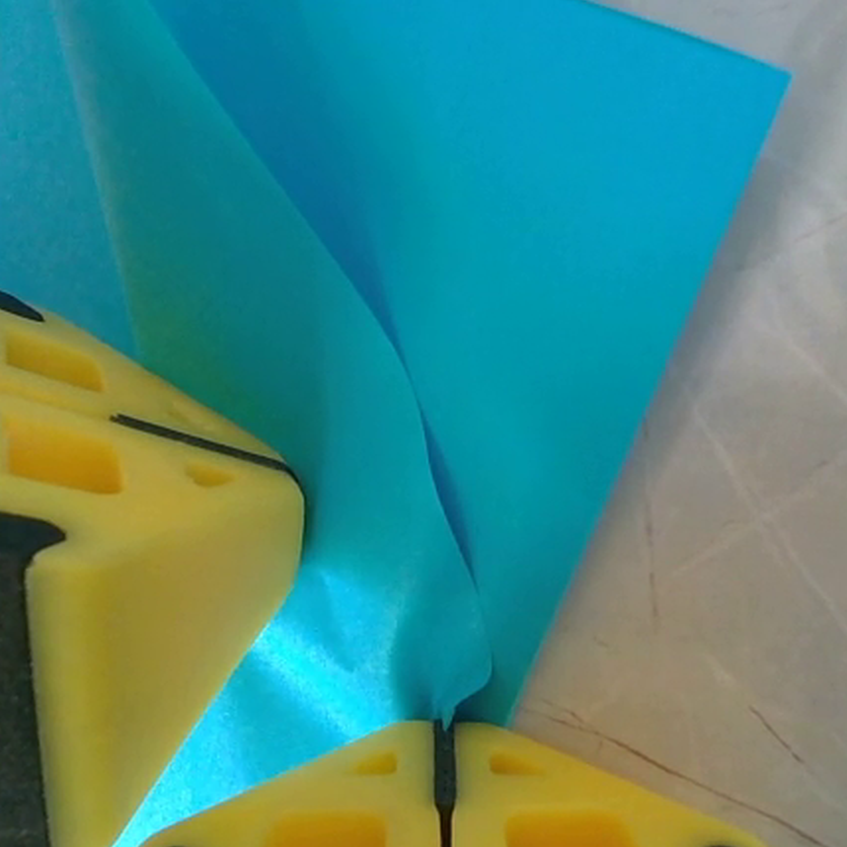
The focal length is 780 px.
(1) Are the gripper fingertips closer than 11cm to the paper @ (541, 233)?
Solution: Yes
